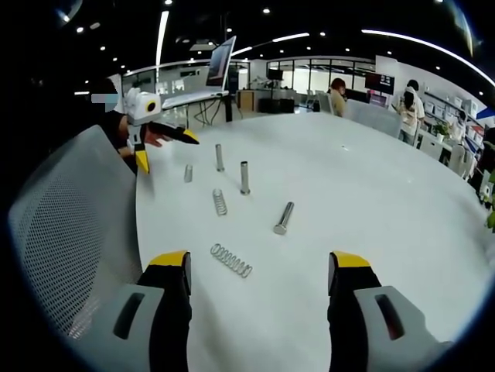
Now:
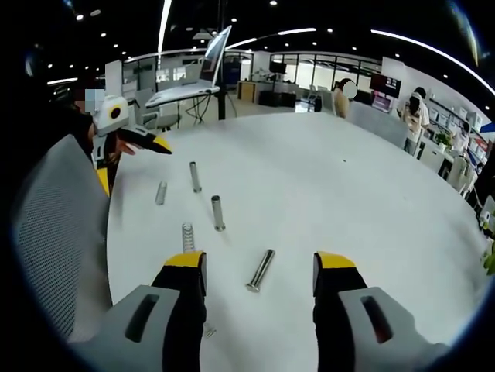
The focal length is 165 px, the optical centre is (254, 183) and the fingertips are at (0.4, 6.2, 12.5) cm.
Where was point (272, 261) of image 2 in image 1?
[292, 209]
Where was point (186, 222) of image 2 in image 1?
[216, 189]
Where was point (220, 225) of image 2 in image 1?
[246, 190]
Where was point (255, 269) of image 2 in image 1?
[280, 217]
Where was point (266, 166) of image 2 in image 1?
[276, 152]
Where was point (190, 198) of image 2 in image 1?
[215, 176]
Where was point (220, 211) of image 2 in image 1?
[247, 176]
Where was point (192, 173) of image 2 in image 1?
[217, 154]
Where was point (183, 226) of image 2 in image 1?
[214, 192]
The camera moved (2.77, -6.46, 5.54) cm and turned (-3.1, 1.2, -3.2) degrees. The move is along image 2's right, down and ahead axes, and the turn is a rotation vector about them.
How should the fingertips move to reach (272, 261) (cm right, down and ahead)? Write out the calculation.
Match in image 1: (292, 209)
Lens distortion: too large to triangulate
Depth by eye ≈ 18.9 cm
Right of the camera ≈ 2.3 cm
Down from the camera ≈ 9.7 cm
From the fingertips = (right, down, depth) - fingertips = (2.3, 9.7, 18.9) - (0.4, 6.2, 12.5) = (1.9, 3.5, 6.4) cm
Would the fingertips close on that exact spot? no
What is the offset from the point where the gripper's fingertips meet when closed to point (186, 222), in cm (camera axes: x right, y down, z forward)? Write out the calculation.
Match in image 1: (216, 189)
Lens distortion: too large to triangulate
Depth by eye ≈ 22.9 cm
Right of the camera ≈ -10.2 cm
Down from the camera ≈ 6.0 cm
From the fingertips = (right, down, depth) - fingertips = (-10.2, 6.0, 22.9) - (0.4, 6.2, 12.5) = (-10.6, -0.2, 10.4) cm
Would the fingertips close on that exact spot? no
